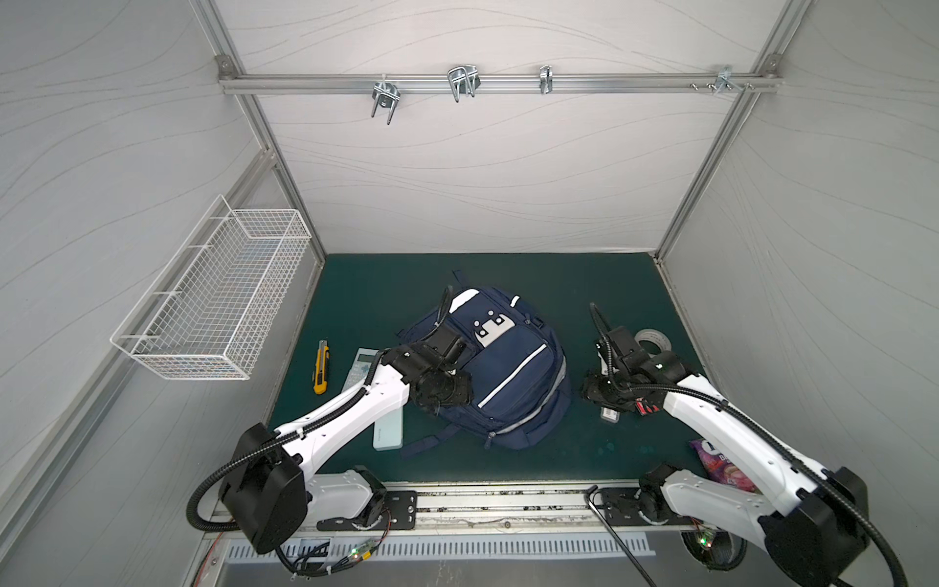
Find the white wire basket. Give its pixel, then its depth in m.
(246, 261), 0.780 m
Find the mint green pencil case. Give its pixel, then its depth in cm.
(389, 430), 83.9 cm
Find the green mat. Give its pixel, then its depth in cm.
(342, 282), 120.2 cm
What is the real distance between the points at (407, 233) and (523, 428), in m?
0.727
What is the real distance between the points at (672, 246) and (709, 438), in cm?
86.6
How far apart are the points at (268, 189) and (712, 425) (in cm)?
113.2
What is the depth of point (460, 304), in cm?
102.4
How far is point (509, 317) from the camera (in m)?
0.995
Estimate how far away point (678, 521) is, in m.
0.737
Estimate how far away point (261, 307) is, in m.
0.646
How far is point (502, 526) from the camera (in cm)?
74.3
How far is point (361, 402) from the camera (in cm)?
49.4
